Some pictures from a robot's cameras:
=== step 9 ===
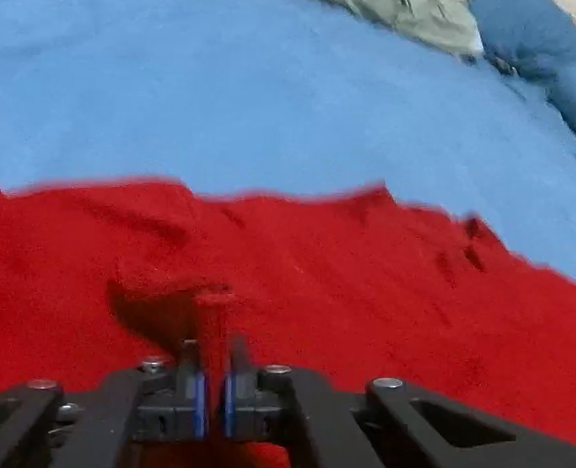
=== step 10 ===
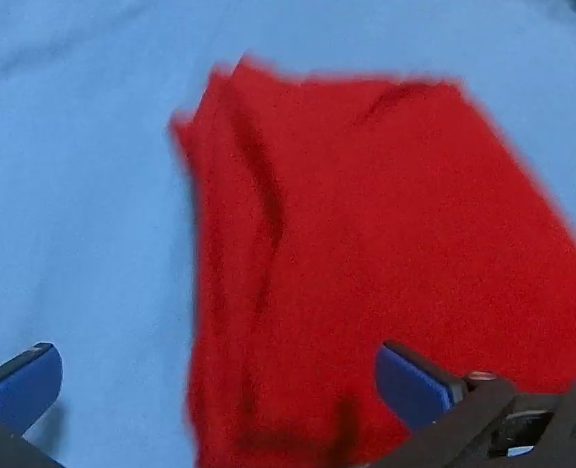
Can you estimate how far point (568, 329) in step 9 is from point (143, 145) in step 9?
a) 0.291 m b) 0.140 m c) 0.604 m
a)

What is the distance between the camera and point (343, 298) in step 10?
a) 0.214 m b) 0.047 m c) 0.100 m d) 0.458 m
a)

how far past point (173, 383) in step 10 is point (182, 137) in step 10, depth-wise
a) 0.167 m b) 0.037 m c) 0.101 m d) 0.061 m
c)

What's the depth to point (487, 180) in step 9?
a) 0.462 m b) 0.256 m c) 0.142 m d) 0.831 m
a)

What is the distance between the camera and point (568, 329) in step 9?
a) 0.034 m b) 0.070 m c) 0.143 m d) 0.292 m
d)

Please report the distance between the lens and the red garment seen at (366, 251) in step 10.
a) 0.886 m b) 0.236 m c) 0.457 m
b)

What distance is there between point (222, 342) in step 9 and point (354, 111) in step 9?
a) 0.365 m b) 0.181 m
a)

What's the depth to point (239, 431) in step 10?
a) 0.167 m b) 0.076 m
a)

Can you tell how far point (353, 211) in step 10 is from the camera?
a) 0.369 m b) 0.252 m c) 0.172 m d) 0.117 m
b)

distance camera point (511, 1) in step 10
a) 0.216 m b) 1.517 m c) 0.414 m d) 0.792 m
d)

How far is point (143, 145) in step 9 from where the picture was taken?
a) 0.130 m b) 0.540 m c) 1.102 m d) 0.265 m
d)

